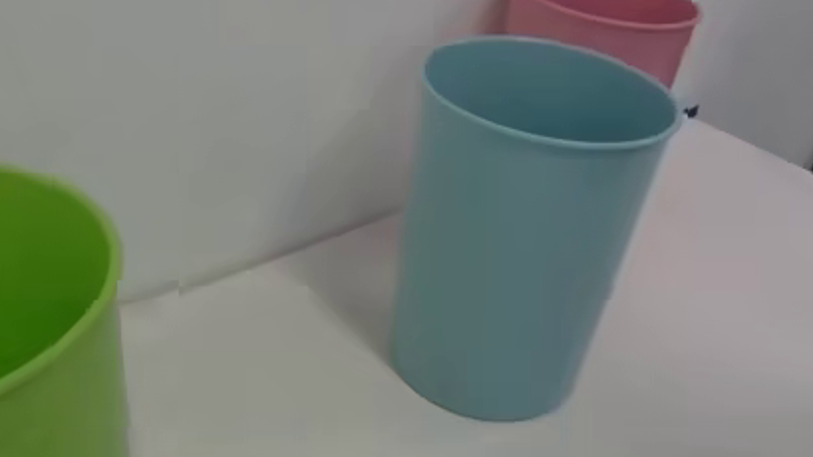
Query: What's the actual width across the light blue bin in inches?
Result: approximately 5.7 in
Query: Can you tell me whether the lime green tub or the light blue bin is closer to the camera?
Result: the lime green tub
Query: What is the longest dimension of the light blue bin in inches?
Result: approximately 10.6 in
